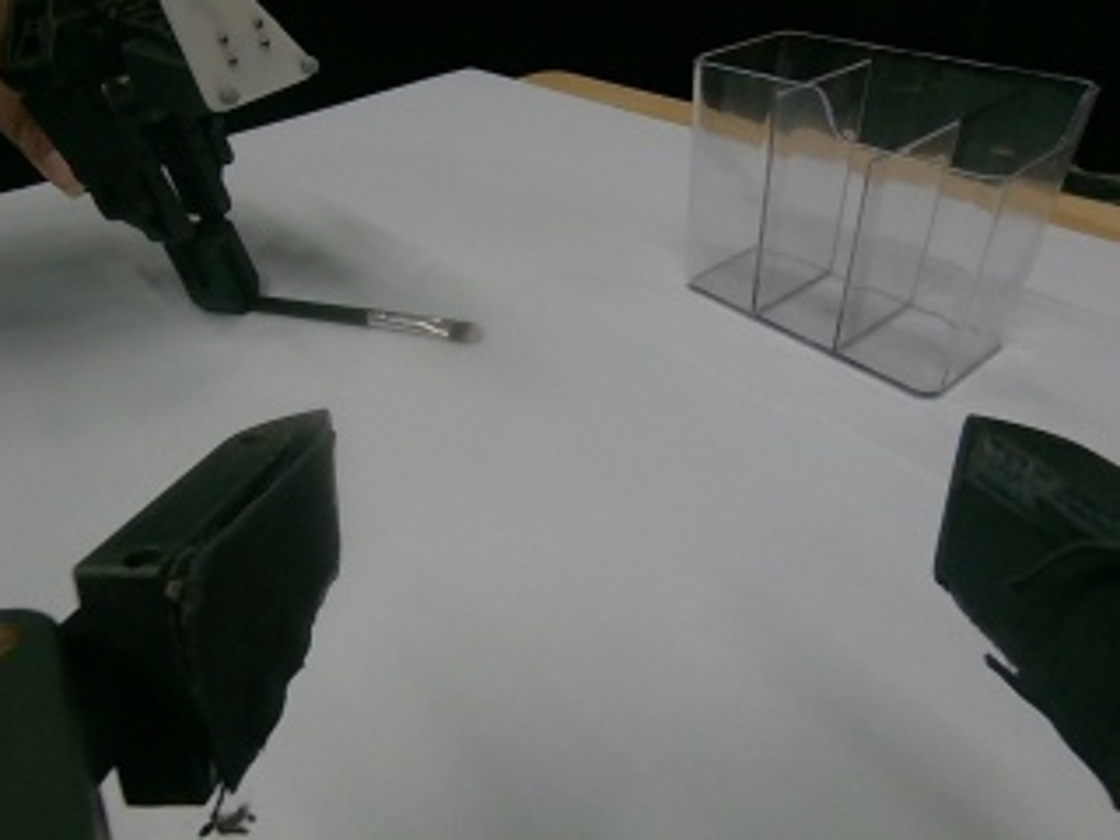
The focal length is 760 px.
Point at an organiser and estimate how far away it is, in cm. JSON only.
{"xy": [880, 152], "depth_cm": 25.4}
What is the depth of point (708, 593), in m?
0.22
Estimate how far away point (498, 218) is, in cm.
43.2
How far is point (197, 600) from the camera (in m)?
0.06
